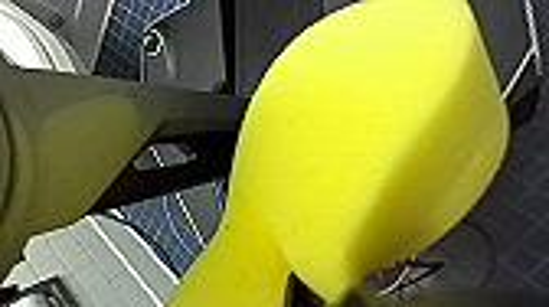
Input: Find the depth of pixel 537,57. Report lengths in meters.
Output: 0.327
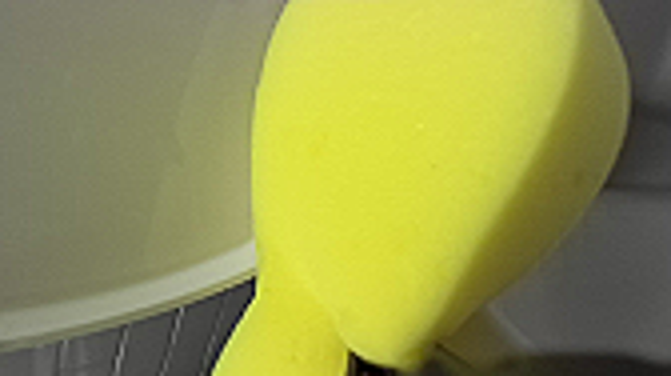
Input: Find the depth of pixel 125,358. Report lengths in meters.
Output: 0.552
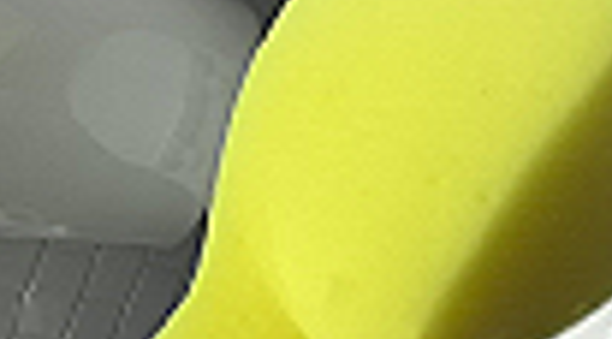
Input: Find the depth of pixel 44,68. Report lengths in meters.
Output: 0.501
